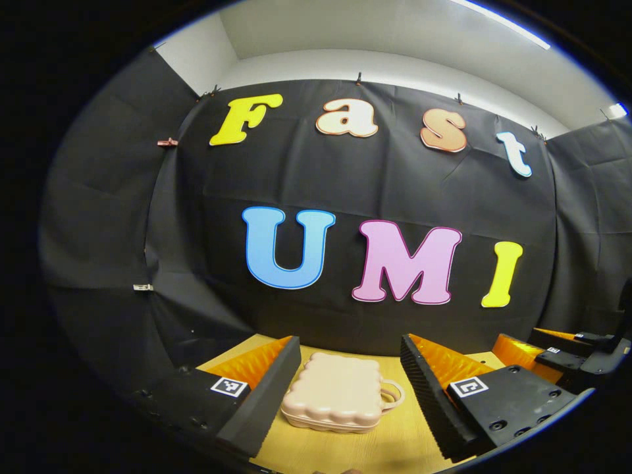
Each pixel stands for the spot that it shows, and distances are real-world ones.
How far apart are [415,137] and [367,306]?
73.8cm

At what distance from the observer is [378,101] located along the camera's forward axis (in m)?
0.726

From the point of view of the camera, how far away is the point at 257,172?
775 mm

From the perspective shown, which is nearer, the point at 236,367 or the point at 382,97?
the point at 236,367

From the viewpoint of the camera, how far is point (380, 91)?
730 millimetres

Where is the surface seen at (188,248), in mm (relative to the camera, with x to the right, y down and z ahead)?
(-573, 52, 823)

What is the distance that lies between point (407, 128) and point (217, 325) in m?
1.242

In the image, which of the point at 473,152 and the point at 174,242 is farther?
the point at 174,242

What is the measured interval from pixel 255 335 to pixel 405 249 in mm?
762

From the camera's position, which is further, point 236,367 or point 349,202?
point 349,202

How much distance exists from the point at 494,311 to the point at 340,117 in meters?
1.086

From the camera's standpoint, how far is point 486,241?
0.583 meters

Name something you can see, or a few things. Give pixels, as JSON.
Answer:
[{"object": "table", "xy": [385, 447]}, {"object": "case", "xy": [334, 400]}]

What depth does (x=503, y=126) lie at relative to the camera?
1.956 ft

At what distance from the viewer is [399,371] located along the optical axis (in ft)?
1.964

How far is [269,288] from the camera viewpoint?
765 mm

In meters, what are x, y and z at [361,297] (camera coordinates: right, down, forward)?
(0.146, 0.230, 0.671)

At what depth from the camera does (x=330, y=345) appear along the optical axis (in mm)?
748
